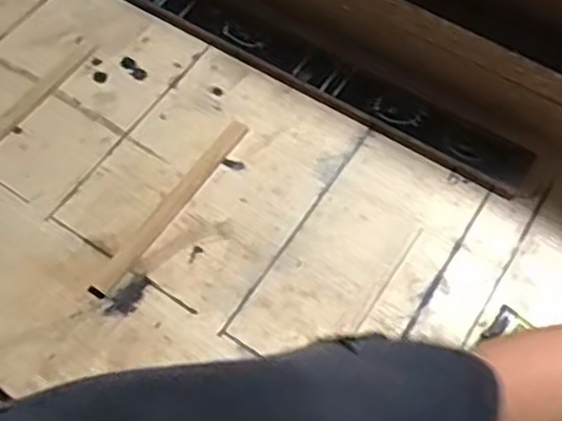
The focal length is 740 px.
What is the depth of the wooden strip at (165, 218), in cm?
78.2
